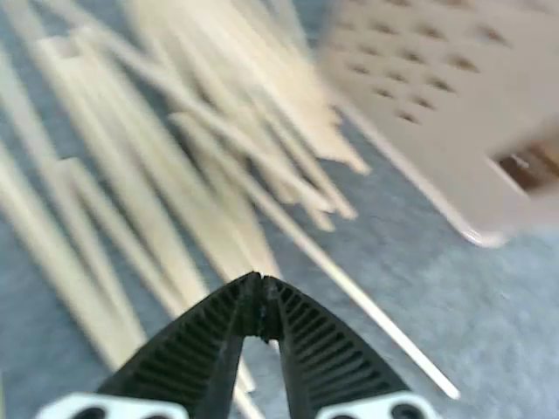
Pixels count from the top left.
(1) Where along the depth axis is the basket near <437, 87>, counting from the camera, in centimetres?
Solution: The camera is 15.7 cm from the basket near <437, 87>.
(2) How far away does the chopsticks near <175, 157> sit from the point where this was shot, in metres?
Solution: I'd estimate 0.192 m.
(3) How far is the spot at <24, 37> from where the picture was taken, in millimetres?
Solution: Looks like 189 mm.
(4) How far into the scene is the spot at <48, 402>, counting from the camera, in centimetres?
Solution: I'd say 16.7 cm.
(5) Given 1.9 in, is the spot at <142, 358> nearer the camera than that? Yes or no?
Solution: No.
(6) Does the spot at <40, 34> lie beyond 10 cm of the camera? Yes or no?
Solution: Yes.
